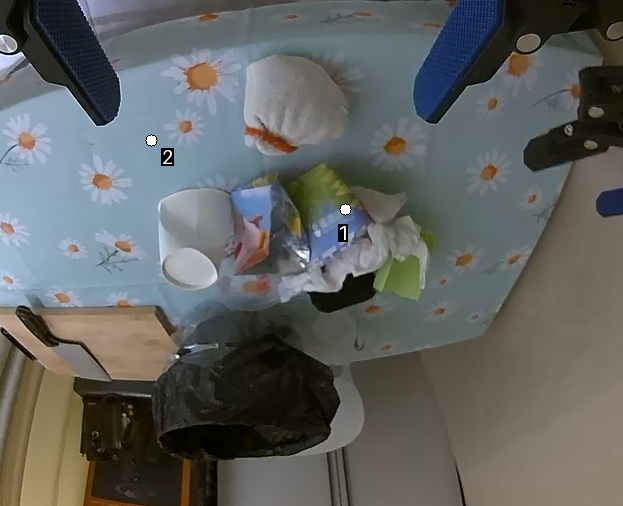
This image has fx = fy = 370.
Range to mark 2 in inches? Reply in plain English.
Roughly 12.1 in.
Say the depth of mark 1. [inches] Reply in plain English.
12.4 in.
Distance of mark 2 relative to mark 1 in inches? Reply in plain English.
Roughly 7.5 in in a straight line.
